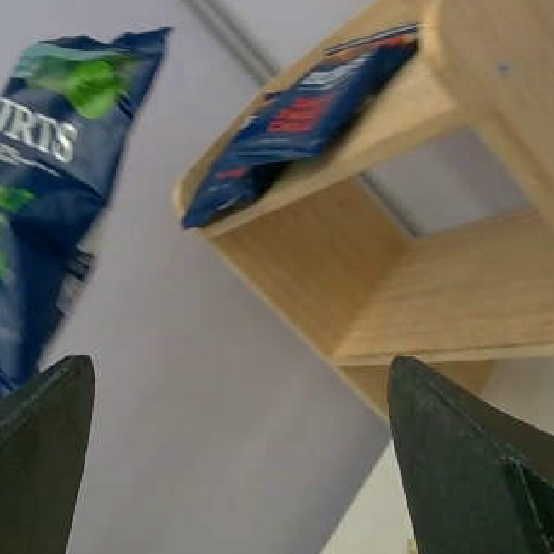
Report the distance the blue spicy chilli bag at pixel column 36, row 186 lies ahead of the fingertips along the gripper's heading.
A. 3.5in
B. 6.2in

B.

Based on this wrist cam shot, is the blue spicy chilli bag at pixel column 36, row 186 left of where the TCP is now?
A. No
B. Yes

B.

